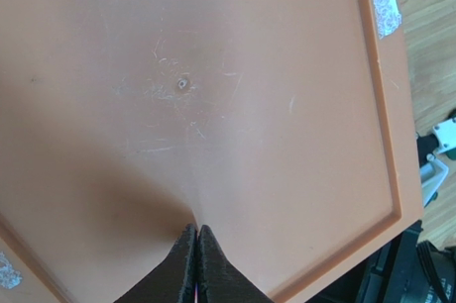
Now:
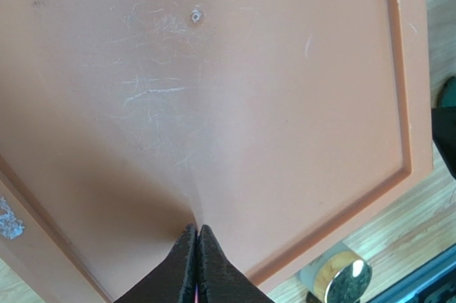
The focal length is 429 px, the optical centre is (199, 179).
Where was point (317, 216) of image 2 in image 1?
[307, 260]
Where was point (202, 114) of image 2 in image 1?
[190, 170]
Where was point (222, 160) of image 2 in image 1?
[211, 212]
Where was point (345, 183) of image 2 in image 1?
[334, 228]
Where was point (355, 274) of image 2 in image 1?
out of view
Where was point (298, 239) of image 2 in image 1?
[289, 282]
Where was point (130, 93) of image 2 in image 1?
[121, 154]
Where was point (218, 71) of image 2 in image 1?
[205, 131]
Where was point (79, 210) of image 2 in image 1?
[74, 260]
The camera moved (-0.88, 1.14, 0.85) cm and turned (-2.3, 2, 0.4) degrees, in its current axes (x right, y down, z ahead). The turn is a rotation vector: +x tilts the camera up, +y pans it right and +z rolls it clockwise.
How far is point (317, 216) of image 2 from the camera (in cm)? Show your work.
In image 1: (307, 260)
Lens distortion: small
With the camera's turn undone = (307, 260) rotated by (2.3, -2, -0.4) degrees = (291, 241)
Parallax in x = 291 − 317 = -26 px
Pixels from centre = 291 − 199 = 92 px
Depth = (focal length × move right − pixels from centre × move ahead) / parallax = (429 × (-0.88) − 92 × 0.85) / (-26) = (-377.52 − 78.2) / (-26) = -455.72 / (-26) = 17.5 cm
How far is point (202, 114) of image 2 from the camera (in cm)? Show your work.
In image 1: (190, 170)
Lens distortion: small
With the camera's turn undone = (190, 170) rotated by (2.3, -2, -0.4) degrees = (175, 153)
Parallax in y = 153 − 114 = 39 px
Pixels from centre = 153 − 179 = -26 px
Depth = (focal length × move down − pixels from centre × move ahead) / parallax = (429 × 1.14 − (-26) × 0.85) / 39 = (489.06 − (-22.1)) / 39 = 511.16 / 39 = 13.1 cm
